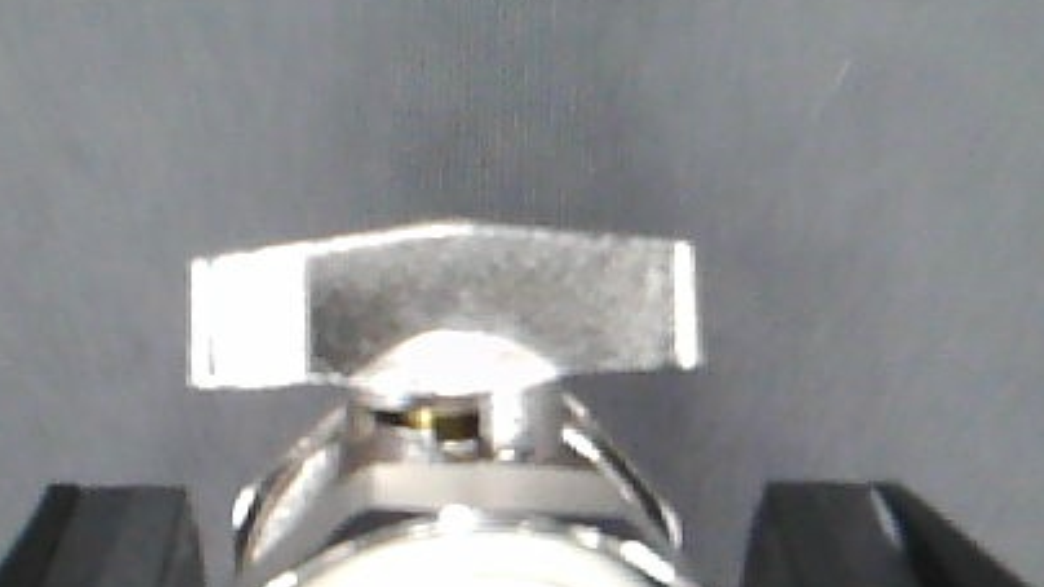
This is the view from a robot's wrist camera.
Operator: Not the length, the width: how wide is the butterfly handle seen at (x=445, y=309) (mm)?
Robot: 15 millimetres
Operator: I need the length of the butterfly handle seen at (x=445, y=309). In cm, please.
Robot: 4.8 centimetres
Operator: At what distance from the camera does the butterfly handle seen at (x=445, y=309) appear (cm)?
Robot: 10.9 centimetres
